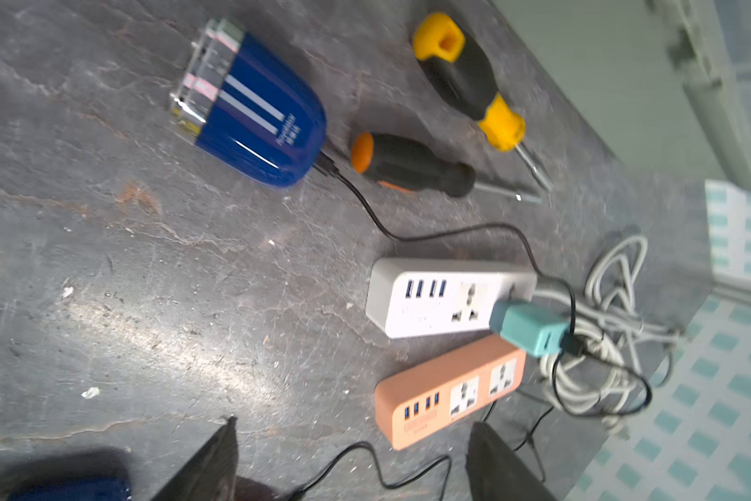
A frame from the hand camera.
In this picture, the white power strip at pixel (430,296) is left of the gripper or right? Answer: right
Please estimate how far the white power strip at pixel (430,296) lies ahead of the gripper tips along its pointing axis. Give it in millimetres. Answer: around 139 mm
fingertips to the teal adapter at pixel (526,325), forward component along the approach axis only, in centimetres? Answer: around 13.6 cm
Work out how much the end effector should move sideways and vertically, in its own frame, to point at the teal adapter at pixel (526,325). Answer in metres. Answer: 0.136 m to the right, 0.056 m down
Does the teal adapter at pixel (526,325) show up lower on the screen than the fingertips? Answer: no
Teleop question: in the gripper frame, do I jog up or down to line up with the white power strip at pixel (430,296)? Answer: down
